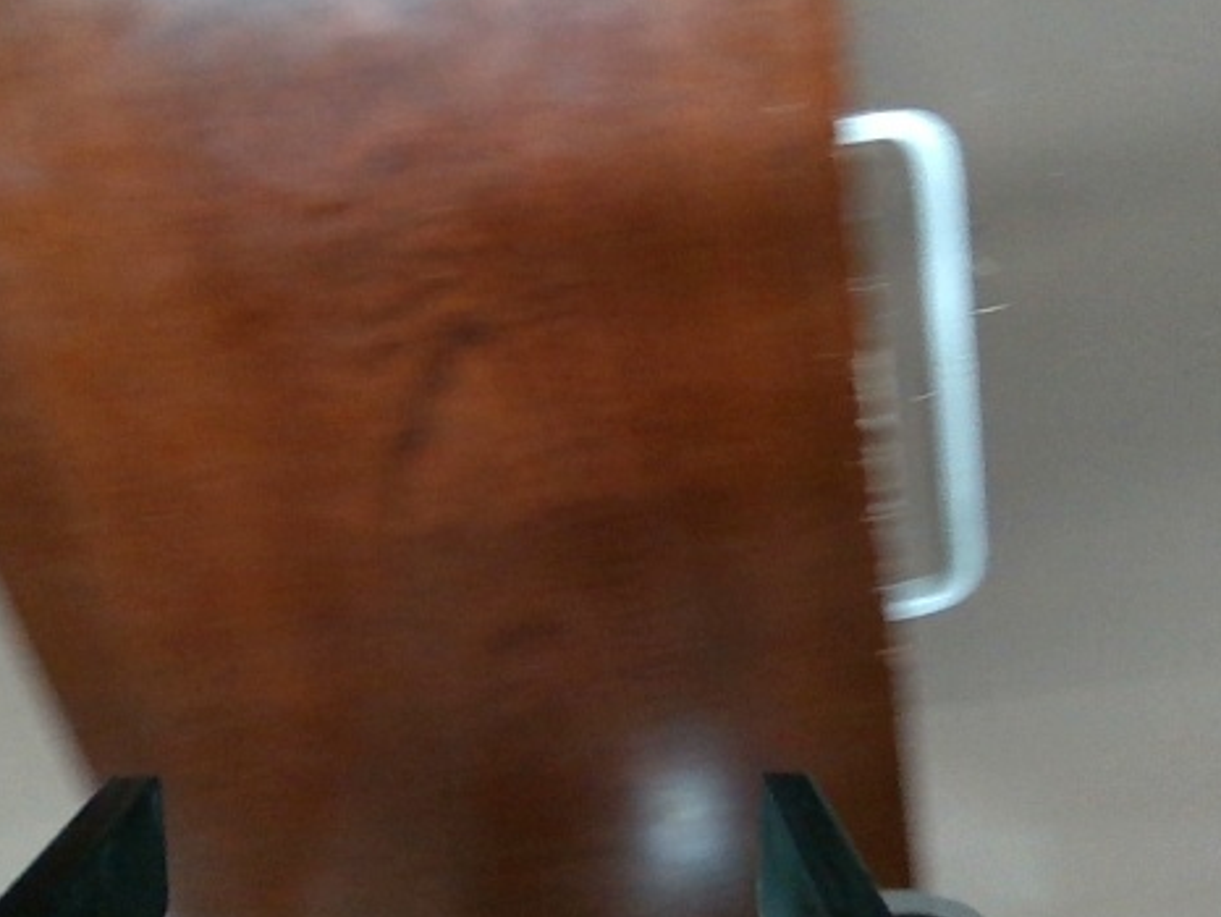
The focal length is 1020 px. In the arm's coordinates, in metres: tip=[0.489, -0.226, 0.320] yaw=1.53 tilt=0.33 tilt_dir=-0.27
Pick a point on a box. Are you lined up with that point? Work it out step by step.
Box: pixel (386, 449)
Where the gripper would land: (521, 488)
Gap right in the image ≈ -0.036 m
Gap up in the image ≈ 0.011 m
Image right, in the arm's axes = (cos(yaw), sin(yaw)) = (cos(1.53), sin(1.53)) = (0.041, 0.999)
Image up, in the arm's axes = (-sin(yaw), cos(yaw)) = (-0.999, 0.041)
Move = gap right × image right + gap up × image up = -0.036 × (0.041, 0.999) + 0.011 × (-0.999, 0.041) = (-0.012, -0.036) m
Goal = tip + move = (0.489, -0.226) + (-0.012, -0.036) = (0.477, -0.262) m
Distance to move = √((-0.012)² + (-0.036)²) = 0.038 m
Lined up (within 0.02 m)? 0.038 ≥ 0.02, so no
